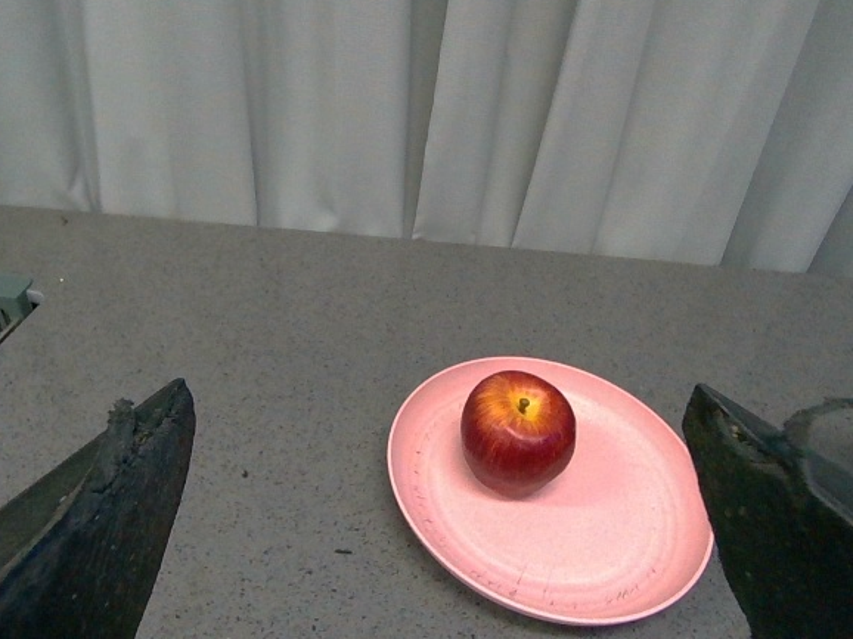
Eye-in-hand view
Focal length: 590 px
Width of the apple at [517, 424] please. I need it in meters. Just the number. 0.078
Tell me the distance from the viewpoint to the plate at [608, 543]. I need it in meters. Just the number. 0.393
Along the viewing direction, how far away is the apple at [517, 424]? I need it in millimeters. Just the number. 391
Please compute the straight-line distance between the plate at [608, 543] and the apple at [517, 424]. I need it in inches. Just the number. 4.0
